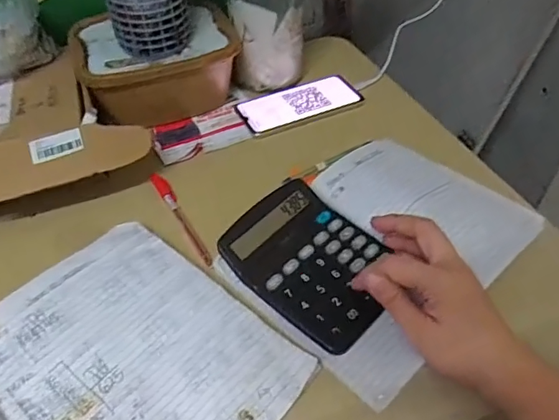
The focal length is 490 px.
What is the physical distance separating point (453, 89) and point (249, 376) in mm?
886

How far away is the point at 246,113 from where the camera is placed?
2.050 feet

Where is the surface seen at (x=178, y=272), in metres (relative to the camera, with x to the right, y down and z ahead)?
(-0.091, 0.056, 0.444)

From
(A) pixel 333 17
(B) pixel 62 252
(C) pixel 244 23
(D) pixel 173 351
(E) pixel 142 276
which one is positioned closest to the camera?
(D) pixel 173 351

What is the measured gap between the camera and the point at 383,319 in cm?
40.2

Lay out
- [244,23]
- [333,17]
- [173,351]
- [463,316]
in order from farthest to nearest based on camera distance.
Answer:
[333,17] > [244,23] > [173,351] > [463,316]

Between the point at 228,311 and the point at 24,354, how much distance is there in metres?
0.165

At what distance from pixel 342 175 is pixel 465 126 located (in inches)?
25.39

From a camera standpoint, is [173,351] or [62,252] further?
[62,252]

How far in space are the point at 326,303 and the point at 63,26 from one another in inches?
18.92

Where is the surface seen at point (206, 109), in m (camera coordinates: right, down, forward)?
(-0.095, -0.130, 0.638)

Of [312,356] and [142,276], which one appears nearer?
[312,356]

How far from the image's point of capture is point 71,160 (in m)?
0.485

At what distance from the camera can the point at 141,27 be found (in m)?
0.543

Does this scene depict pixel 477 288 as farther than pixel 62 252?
No

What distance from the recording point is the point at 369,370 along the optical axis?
38.3 centimetres

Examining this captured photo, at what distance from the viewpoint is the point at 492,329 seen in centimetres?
36.0

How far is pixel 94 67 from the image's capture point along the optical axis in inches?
22.18

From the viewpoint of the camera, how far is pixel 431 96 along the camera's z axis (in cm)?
114.2

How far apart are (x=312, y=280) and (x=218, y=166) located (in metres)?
0.215

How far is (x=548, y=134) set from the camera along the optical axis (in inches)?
40.95

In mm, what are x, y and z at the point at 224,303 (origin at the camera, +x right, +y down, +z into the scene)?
(-47, 81, 420)

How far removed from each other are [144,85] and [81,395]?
13.51 inches
